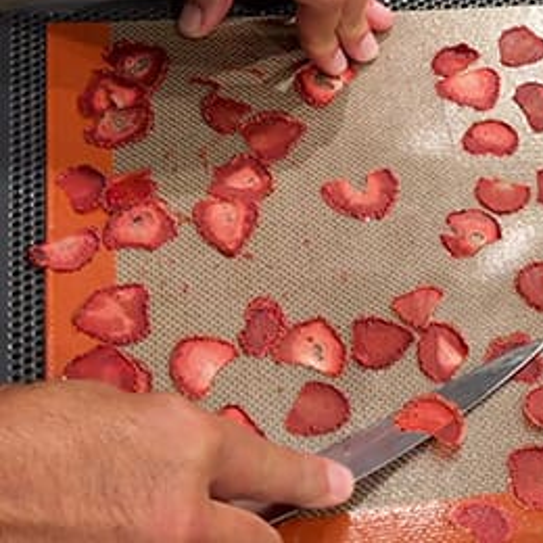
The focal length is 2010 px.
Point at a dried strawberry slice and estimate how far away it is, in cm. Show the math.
Position in the image: (109, 368)
Edge pixels: (69, 362), (151, 379)
Size in the image = √((151 - 69)² + (379 - 362)²) = 84 px
Physical size ≈ 3.1 cm
Distance from the camera = focal length × physical size / size in the image = 2010 × 3.1 / 84 = 74.2 cm
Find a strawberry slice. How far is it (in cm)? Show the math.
Position in the image: (115, 314)
Edge pixels: (74, 320), (149, 310)
Size in the image = √((149 - 74)² + (320 - 310)²) = 76 px
Physical size ≈ 2.8 cm
Distance from the camera = focal length × physical size / size in the image = 2010 × 2.8 / 76 = 74.1 cm
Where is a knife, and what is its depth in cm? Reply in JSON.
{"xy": [406, 441], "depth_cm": 73.5}
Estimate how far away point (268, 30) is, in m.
0.838
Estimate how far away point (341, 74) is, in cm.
82.9
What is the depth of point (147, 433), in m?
0.643
